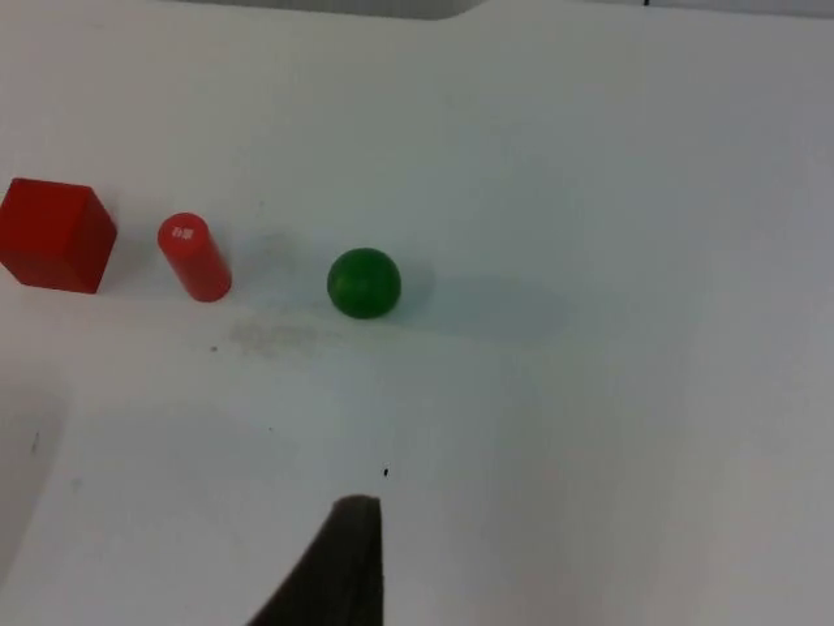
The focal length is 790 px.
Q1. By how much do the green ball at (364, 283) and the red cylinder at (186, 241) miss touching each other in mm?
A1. 63 millimeters.

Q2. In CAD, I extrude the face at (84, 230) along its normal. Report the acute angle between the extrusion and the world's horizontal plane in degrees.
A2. 0°.

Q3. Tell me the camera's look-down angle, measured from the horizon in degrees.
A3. 63°.

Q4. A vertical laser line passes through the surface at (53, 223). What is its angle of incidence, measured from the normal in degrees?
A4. 2°.

